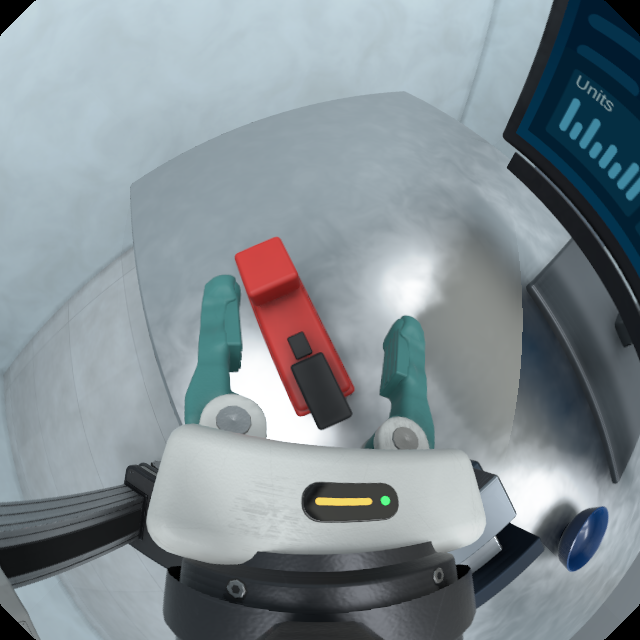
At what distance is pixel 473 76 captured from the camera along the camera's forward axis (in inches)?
49.78

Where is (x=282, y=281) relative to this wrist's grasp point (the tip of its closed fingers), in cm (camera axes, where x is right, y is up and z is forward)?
(-3.1, 2.9, 9.2)

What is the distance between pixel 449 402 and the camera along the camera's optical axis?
0.261m

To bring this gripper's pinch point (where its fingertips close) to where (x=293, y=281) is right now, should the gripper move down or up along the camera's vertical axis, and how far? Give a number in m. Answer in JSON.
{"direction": "up", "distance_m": 0.030}

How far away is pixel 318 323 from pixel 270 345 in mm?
47

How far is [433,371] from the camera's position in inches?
10.82

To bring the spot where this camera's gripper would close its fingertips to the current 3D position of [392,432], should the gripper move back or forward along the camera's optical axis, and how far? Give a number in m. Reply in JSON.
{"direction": "back", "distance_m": 0.052}

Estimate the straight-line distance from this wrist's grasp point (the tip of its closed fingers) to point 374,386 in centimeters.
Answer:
17.9

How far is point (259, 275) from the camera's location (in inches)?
8.52

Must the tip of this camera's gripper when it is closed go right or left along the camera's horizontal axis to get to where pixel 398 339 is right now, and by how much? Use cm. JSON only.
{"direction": "right", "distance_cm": 3.6}

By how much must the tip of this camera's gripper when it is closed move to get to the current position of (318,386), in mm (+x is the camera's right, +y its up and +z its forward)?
(0, -52, 62)

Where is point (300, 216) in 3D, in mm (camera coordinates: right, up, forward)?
(-29, 153, 359)

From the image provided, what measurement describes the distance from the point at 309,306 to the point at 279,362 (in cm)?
5.8

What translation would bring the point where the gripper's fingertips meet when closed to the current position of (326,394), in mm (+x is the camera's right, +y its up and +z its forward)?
(6, -58, 60)

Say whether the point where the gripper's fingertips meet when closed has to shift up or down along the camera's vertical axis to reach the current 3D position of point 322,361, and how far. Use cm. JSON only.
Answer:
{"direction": "down", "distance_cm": 3.5}

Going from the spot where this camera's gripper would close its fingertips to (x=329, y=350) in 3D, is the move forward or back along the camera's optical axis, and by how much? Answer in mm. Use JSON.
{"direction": "forward", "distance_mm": 97}

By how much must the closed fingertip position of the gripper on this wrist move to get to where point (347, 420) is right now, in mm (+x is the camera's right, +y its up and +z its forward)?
(31, -111, 138)

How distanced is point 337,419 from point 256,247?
16.4cm

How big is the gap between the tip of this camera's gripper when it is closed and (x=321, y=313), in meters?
0.181

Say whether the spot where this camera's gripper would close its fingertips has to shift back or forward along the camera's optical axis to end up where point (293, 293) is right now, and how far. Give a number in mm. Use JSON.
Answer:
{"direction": "forward", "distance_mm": 116}
